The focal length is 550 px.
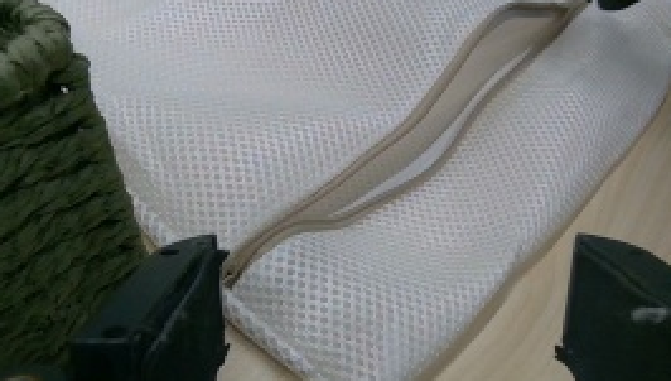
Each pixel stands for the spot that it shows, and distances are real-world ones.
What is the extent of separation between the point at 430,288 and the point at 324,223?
5.3 cm

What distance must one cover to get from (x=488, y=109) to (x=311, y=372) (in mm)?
176

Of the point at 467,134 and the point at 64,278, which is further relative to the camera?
the point at 467,134

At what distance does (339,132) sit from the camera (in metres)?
0.254

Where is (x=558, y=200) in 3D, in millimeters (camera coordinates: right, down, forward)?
(108, 5, 262)

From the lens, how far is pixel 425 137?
0.270 metres

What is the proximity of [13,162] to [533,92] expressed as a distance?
268 millimetres

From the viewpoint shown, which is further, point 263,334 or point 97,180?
point 263,334

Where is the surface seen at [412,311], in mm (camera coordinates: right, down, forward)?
(30, 47, 208)

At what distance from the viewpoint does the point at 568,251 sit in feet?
0.800

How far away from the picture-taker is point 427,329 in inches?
8.05

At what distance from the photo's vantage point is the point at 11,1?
109 millimetres

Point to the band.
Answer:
(412, 140)

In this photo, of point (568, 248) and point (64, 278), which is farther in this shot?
point (568, 248)

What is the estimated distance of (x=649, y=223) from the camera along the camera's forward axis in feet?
0.857

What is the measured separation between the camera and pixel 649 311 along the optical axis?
0.072 m

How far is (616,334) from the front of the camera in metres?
0.079

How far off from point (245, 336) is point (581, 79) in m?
0.243
